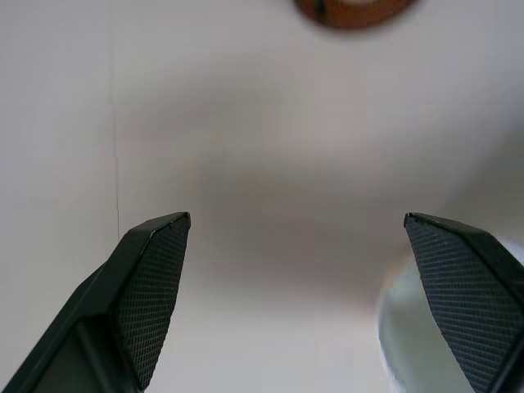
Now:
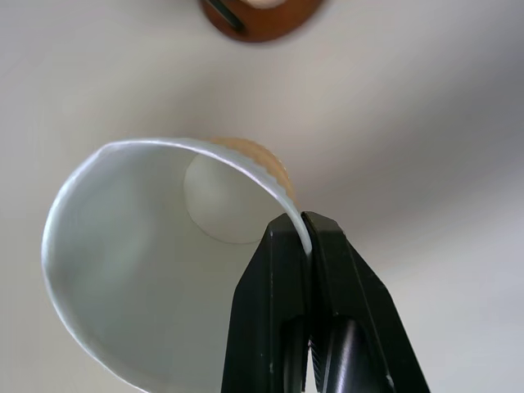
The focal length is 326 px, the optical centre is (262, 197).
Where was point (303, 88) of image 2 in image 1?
[352, 71]
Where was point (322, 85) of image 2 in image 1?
[372, 73]
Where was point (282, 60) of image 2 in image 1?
[340, 40]
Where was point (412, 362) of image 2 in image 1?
on the gripper
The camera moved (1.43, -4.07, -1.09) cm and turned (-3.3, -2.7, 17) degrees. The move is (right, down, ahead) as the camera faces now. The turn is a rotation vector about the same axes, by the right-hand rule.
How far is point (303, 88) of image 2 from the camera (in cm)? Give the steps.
Match in image 1: (352, 71)
Lens distortion: small
Without the rotation = (352, 71) rotated by (3.3, 2.7, -17) degrees = (326, 23)
Shift in y = 23 - 88 = -65 px
Pixels from centre = 23 - 197 = -174 px
Depth = (focal length × move down - pixels from centre × move ahead) / shift = (326 × (-4.07) - (-174) × (-1.09)) / (-65) = (-1326.82 - 189.66) / (-65) = -1516.48 / (-65) = 23.3 cm
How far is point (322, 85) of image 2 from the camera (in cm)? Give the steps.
Match in image 1: (372, 73)
Lens distortion: small
Without the rotation = (372, 73) rotated by (3.3, 2.7, -17) degrees = (346, 19)
Shift in y = 19 - 85 = -66 px
Pixels from centre = 19 - 197 = -178 px
Depth = (focal length × move down - pixels from centre × move ahead) / shift = (326 × (-4.07) - (-178) × (-1.09)) / (-66) = (-1326.82 - 194.02) / (-66) = -1520.84 / (-66) = 23.0 cm
